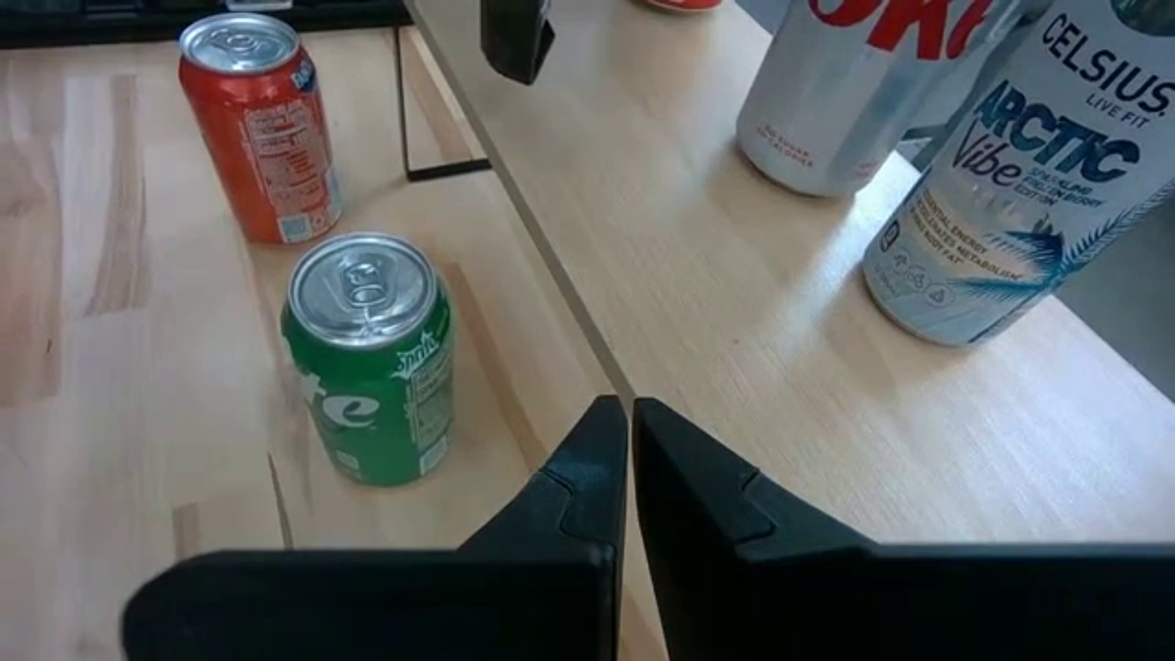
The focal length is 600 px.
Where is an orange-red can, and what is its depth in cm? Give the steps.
Position in the image: (261, 127)
Opposite edges: (207, 150), (323, 102)
Span in the image = sqrt((323 - 207)^2 + (150 - 102)^2) = 126 px
Real span: about 6.6 cm
Distance = focal length * real span / span in the image = 600 * 6.6 / 126 = 31.4 cm
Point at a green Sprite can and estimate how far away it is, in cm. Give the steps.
Position in the image: (368, 358)
Opposite edges: (292, 359), (450, 359)
Span in the image = 450 - 292 = 158 px
Real span: about 5.7 cm
Distance = focal length * real span / span in the image = 600 * 5.7 / 158 = 21.6 cm
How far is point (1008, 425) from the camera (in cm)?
20.3
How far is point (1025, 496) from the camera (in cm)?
18.6
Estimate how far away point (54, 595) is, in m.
0.25
